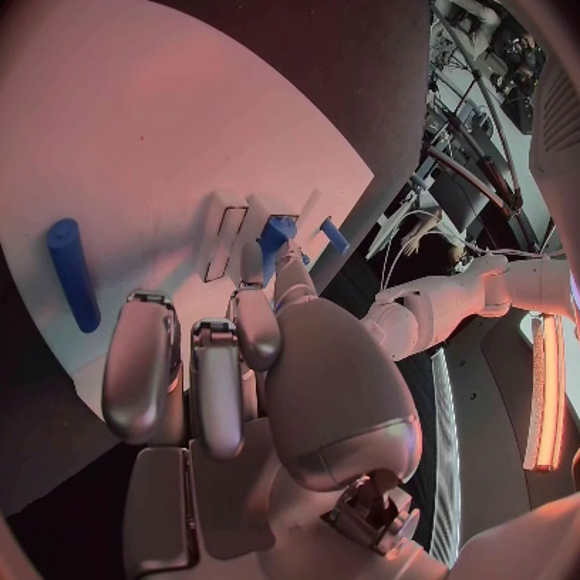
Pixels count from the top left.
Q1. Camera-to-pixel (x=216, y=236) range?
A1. ~11.0 centimeters

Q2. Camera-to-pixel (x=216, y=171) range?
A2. ~9.2 centimeters

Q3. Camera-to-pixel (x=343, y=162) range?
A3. ~18.6 centimeters

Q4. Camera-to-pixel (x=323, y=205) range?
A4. ~21.3 centimeters

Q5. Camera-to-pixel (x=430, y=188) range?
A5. ~115.8 centimeters

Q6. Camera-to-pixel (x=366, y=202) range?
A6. ~36.7 centimeters

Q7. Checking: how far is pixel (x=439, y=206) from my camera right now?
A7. ~110.3 centimeters

